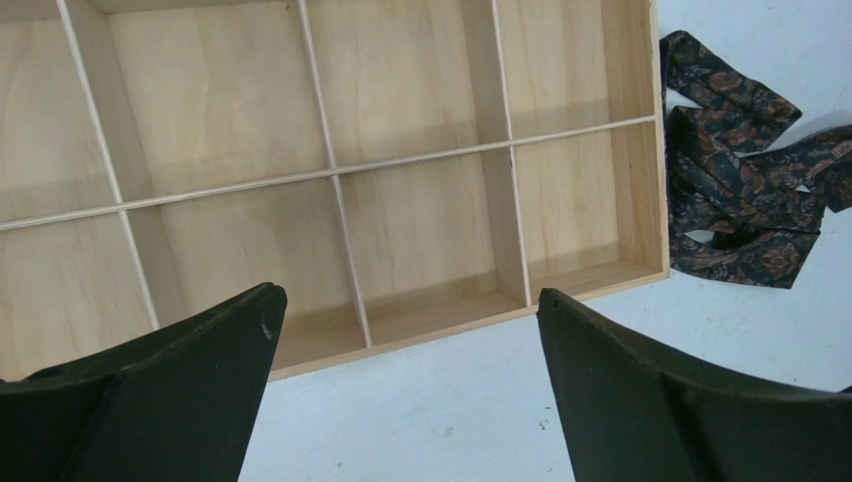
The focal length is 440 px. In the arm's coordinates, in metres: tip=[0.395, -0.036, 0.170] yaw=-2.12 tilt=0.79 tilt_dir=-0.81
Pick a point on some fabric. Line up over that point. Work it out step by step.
Fabric: pixel (734, 198)
Where the gripper would land: (361, 242)
Error right in the image ≈ 0.273 m
Error up in the image ≈ 0.032 m
Image right, in the arm's axes = (cos(yaw), sin(yaw)) = (cos(-2.12), sin(-2.12)) = (-0.522, -0.853)
Image up, in the arm's axes = (-sin(yaw), cos(yaw)) = (0.853, -0.522)
Move = error right · image right + error up · image up = 0.273 · (-0.522, -0.853) + 0.032 · (0.853, -0.522) = (-0.115, -0.250) m
Goal = tip + move = (0.395, -0.036) + (-0.115, -0.250) = (0.280, -0.286) m
Distance to move = √((-0.115)² + (-0.250)²) = 0.275 m
Lined up before the move (within 0.02 m)? 0.275 ≥ 0.02, so no
